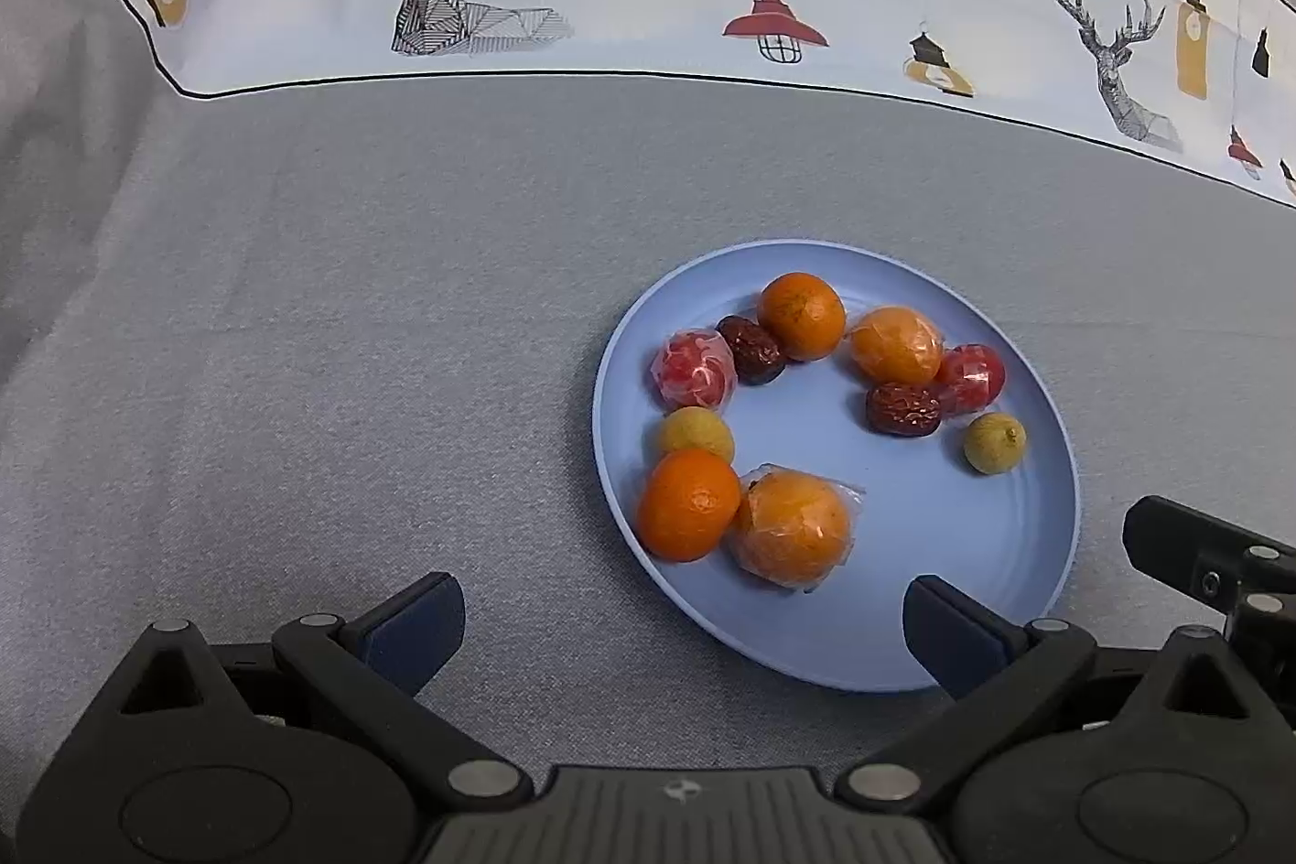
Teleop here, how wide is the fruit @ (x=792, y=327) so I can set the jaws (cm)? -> 3.4 centimetres.
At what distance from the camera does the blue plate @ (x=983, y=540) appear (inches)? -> 10.3 inches.
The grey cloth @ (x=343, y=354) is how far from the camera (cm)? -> 26.6 centimetres.
